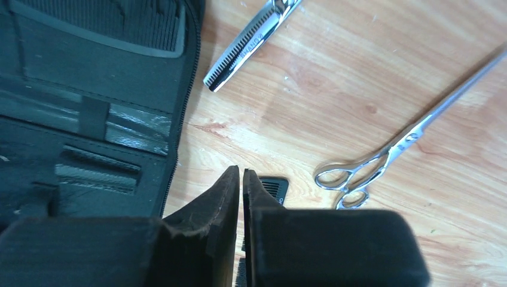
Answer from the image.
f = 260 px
[request] does the gripper need to shift left to line up with the plain scissors at <383, 160>
[reply] No
[request] I want to know the distance between the gripper fingertips and the thinning scissors at <251, 45>.
[reply] Roughly 7.4 cm.
